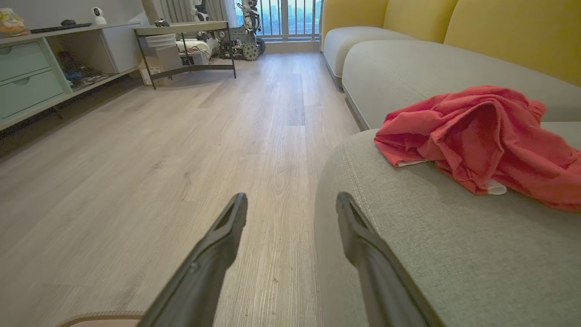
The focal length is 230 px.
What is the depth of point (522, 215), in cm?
20.2
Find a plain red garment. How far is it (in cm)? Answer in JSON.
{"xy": [481, 131], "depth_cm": 21.0}
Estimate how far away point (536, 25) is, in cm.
77.0
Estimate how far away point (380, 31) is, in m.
1.673
